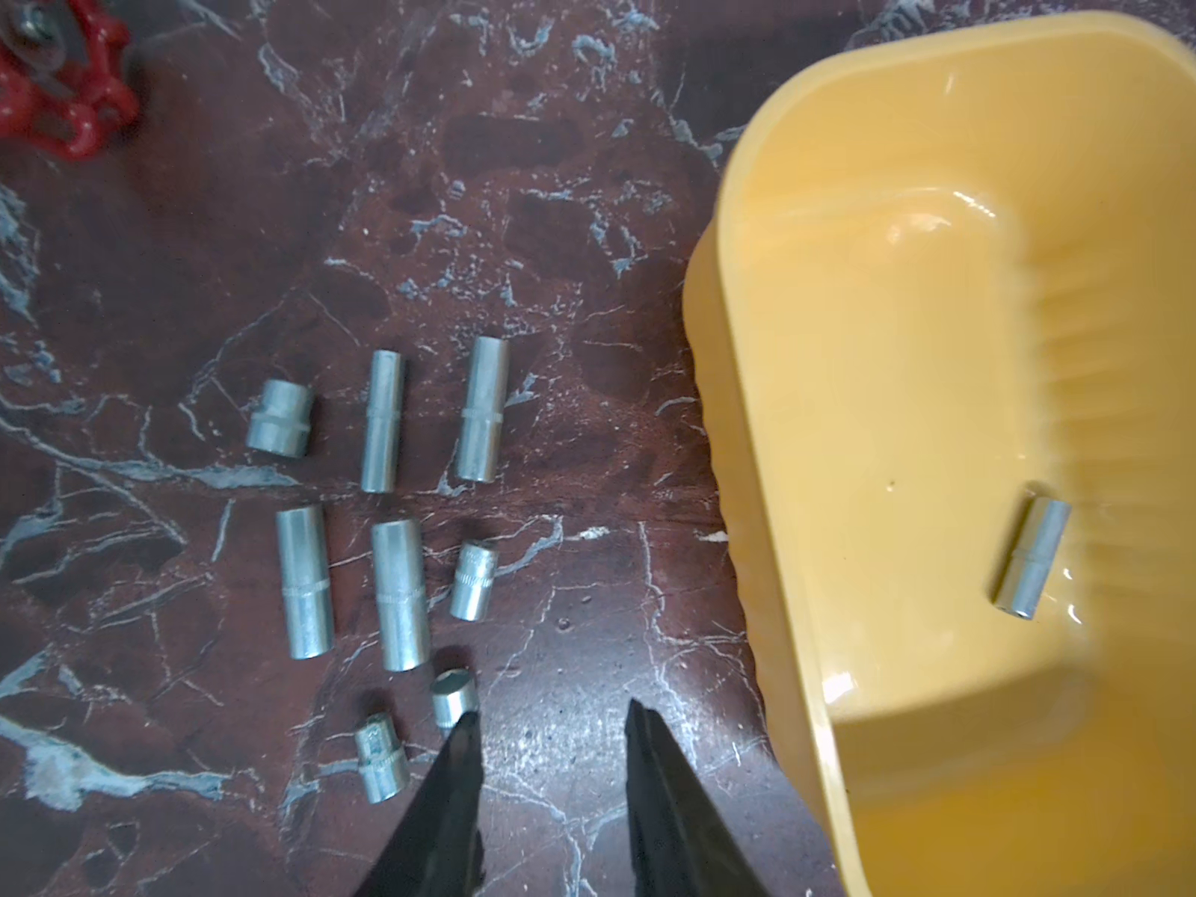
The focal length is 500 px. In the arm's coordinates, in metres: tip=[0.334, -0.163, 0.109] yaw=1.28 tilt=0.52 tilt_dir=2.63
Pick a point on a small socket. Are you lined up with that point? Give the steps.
Small socket: pixel (476, 568)
Where the gripper would land: (526, 600)
Offset right in the picture ≈ -0.019 m
Offset up in the picture ≈ 0.014 m
Picture right, in the arm's axes = (cos(yaw), sin(yaw)) = (cos(1.28), sin(1.28)) = (0.287, 0.958)
Picture up, in the arm's axes = (-sin(yaw), cos(yaw)) = (-0.958, 0.287)
Move = offset right × picture right + offset up × picture up = -0.019 × (0.287, 0.958) + 0.014 × (-0.958, 0.287) = (-0.019, -0.014) m
Target = tip + move = (0.334, -0.163) + (-0.019, -0.014) = (0.315, -0.177) m
Distance to move = √((-0.019)² + (-0.014)²) = 0.024 m
Lined up (within 0.02 m)? 0.024 ≥ 0.02, so no
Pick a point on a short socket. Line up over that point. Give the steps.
Short socket: pixel (282, 415)
Where the gripper would land: (526, 600)
Offset right in the picture ≈ -0.083 m
Offset up in the picture ≈ 0.063 m
Picture right, in the arm's axes = (cos(yaw), sin(yaw)) = (cos(1.28), sin(1.28)) = (0.287, 0.958)
Picture up, in the arm's axes = (-sin(yaw), cos(yaw)) = (-0.958, 0.287)
Move = offset right × picture right + offset up × picture up = -0.083 × (0.287, 0.958) + 0.063 × (-0.958, 0.287) = (-0.084, -0.061) m
Target = tip + move = (0.334, -0.163) + (-0.084, -0.061) = (0.250, -0.224) m
Distance to move = √((-0.084)² + (-0.061)²) = 0.104 m
Lined up before the move (within 0.02 m)? 0.104 ≥ 0.02, so no
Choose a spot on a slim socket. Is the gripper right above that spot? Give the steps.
Slim socket: pixel (401, 599)
Where the gripper would land: (526, 600)
Offset right in the picture ≈ -0.044 m
Offset up in the picture ≈ 0.005 m
Picture right, in the arm's axes = (cos(yaw), sin(yaw)) = (cos(1.28), sin(1.28)) = (0.287, 0.958)
Picture up, in the arm's axes = (-sin(yaw), cos(yaw)) = (-0.958, 0.287)
Move = offset right × picture right + offset up × picture up = -0.044 × (0.287, 0.958) + 0.005 × (-0.958, 0.287) = (-0.017, -0.041) m
Target = tip + move = (0.334, -0.163) + (-0.017, -0.041) = (0.317, -0.204) m
Distance to move = √((-0.017)² + (-0.041)²) = 0.044 m
Lined up (within 0.02 m)? 0.044 ≥ 0.02, so no
